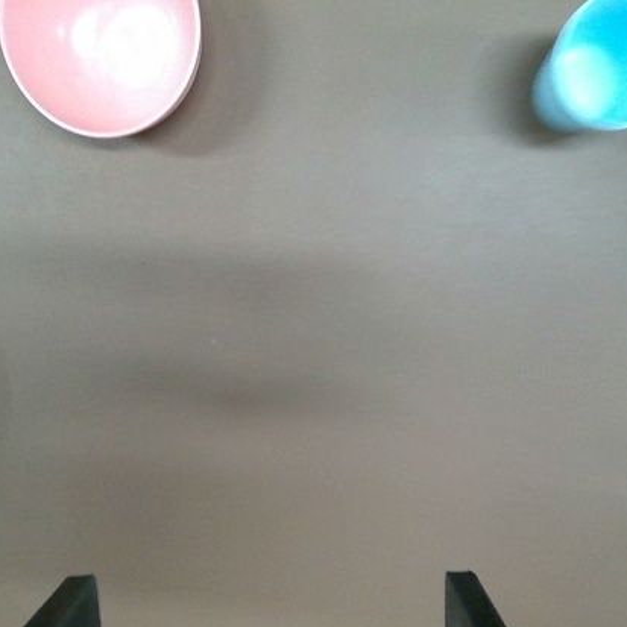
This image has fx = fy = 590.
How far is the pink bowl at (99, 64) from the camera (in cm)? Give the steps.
True size ≈ 12.8 cm
Edge pixels: (9, 69), (196, 69)
Size in pixels = 196 - 9 = 187 px
Distance = focal length × true size / size in pixels = 590 × 12.8 / 187 = 40.4 cm
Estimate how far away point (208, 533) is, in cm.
51.5
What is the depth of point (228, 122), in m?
0.434
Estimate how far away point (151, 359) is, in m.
0.483
